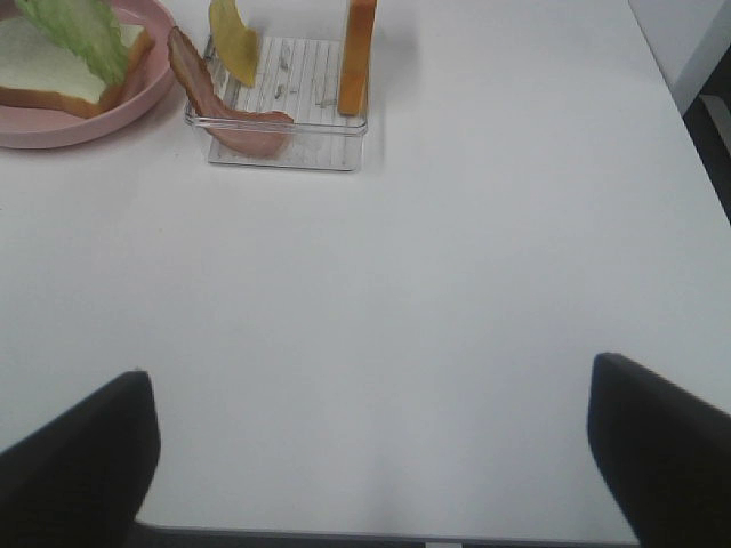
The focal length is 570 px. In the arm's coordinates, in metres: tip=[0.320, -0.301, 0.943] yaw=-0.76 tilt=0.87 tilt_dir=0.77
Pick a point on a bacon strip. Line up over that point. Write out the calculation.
Bacon strip: at (189, 67)
Going straight down, the gripper lands at: (335, 504)
Gap right in the picture ≈ -0.112 m
Gap up in the picture ≈ 0.283 m
Picture right, in the arm's axes = (cos(yaw), sin(yaw)) = (cos(-0.76), sin(-0.76)) = (0.725, -0.689)
Picture up, in the arm's axes = (-sin(yaw), cos(yaw)) = (0.689, 0.725)
Move = gap right * picture right + gap up * picture up = -0.112 * (0.725, -0.689) + 0.283 * (0.689, 0.725) = (0.114, 0.282) m
Target = tip + move = (0.320, -0.301) + (0.114, 0.282) = (0.434, -0.019) m
Length of the move = sqrt(0.114^2 + 0.282^2) = 0.304 m
Lined up already (within 0.02 m)? 0.304 >= 0.02, so no
